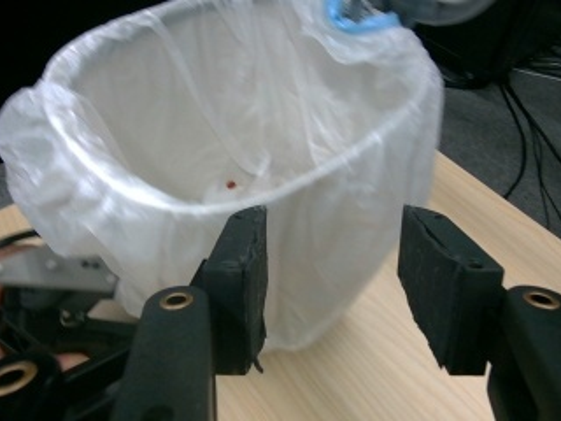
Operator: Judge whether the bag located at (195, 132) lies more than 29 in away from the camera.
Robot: no
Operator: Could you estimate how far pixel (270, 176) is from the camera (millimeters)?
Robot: 400 mm
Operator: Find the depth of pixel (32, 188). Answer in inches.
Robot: 8.1 in
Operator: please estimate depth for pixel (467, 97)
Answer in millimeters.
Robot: 1619 mm
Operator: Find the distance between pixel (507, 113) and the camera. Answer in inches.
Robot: 61.4 in
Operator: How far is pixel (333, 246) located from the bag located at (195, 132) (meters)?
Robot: 0.196 m
